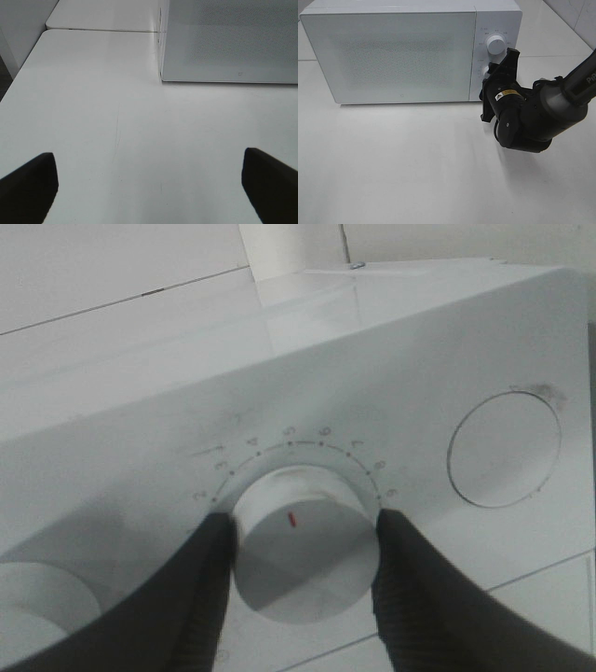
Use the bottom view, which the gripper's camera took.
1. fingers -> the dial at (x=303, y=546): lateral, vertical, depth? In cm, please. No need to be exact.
right 0 centimeters, up 1 centimeter and back 1 centimeter
